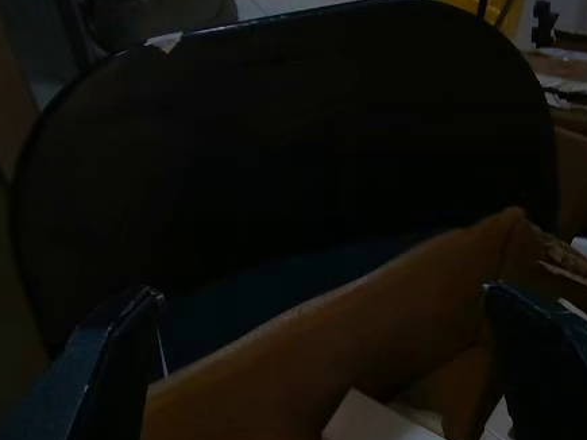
What's the extra depth of pixel (440,312) beyond pixel (62,223)?
That's about 9.6 cm.
hey which is further back, pixel (402,261) or pixel (49,153)
Pixel (402,261) is farther.
Can you see whether pixel (505,230) or pixel (230,96) is farther from the camera?
The farther one is pixel (505,230).
Is the gap between the camera and pixel (3,65) smaller than 35 cm? (yes/no)
no
For the log: distance between pixel (3,65) and pixel (62,223)?
Roughly 23.3 cm.
what's the real distance pixel (49,153) to pixel (505,230)
The distance is about 32.3 cm.
